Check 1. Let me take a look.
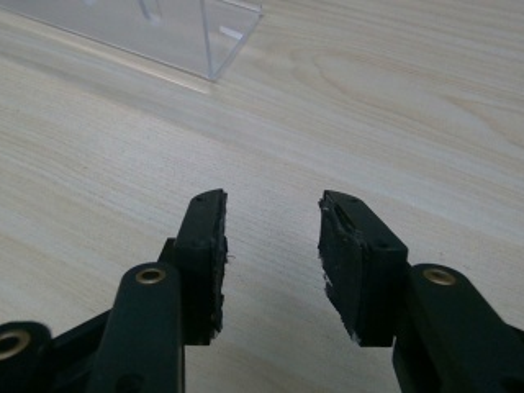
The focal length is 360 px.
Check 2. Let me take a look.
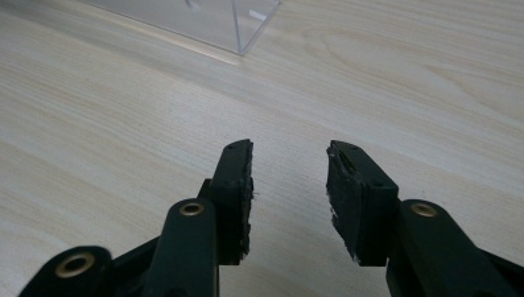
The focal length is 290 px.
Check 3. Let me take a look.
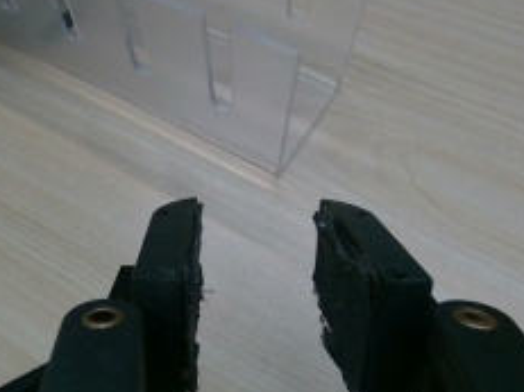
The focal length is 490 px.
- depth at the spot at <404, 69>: 25.4 cm
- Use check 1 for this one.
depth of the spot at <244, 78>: 18.8 cm
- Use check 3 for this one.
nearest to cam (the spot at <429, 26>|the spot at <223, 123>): the spot at <223, 123>
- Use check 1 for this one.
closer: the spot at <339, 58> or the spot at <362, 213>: the spot at <362, 213>
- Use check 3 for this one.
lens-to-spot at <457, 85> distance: 25.1 cm
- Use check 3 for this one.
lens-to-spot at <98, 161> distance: 20.7 cm
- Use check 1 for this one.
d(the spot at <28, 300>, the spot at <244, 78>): 14.2 cm
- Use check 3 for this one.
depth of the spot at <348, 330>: 8.5 cm
